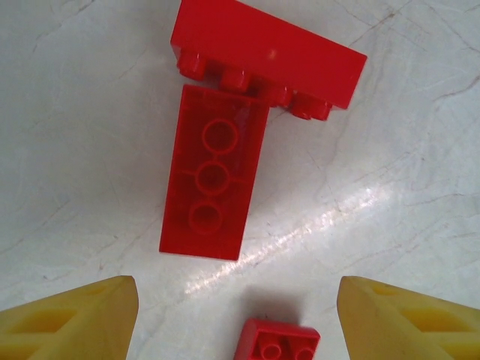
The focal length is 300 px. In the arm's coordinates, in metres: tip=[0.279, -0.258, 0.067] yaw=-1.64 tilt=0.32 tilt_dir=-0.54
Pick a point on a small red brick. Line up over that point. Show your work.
Small red brick: pixel (278, 340)
Where the gripper would land: (228, 258)
Gap right in the picture ~ 0.024 m
Gap up in the picture ~ -0.046 m
Picture right, in the arm's axes = (cos(yaw), sin(yaw)) = (cos(-1.64), sin(-1.64)) = (-0.069, -0.998)
Picture up, in the arm's axes = (-sin(yaw), cos(yaw)) = (0.998, -0.069)
Move = gap right * picture right + gap up * picture up = 0.024 * (-0.069, -0.998) + (-0.046) * (0.998, -0.069) = (-0.048, -0.021) m
New position = tip + move = (0.279, -0.258) + (-0.048, -0.021) = (0.231, -0.279) m
Distance to move = sqrt((-0.048)**2 + (-0.021)**2) = 0.052 m
Lined up to begin with (within 0.02 m)? 0.052 >= 0.02, so no
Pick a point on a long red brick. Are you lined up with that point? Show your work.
Long red brick: pixel (214, 180)
Where the gripper would land: (228, 258)
Gap right in the picture ~ -0.004 m
Gap up in the picture ~ 0.032 m
Picture right, in the arm's axes = (cos(yaw), sin(yaw)) = (cos(-1.64), sin(-1.64)) = (-0.069, -0.998)
Picture up, in the arm's axes = (-sin(yaw), cos(yaw)) = (0.998, -0.069)
Move = gap right * picture right + gap up * picture up = -0.004 * (-0.069, -0.998) + 0.032 * (0.998, -0.069) = (0.032, 0.002) m
New position = tip + move = (0.279, -0.258) + (0.032, 0.002) = (0.311, -0.256) m
Distance to move = sqrt(0.032**2 + 0.002**2) = 0.032 m
Lined up (within 0.02 m)? 0.032 >= 0.02, so no
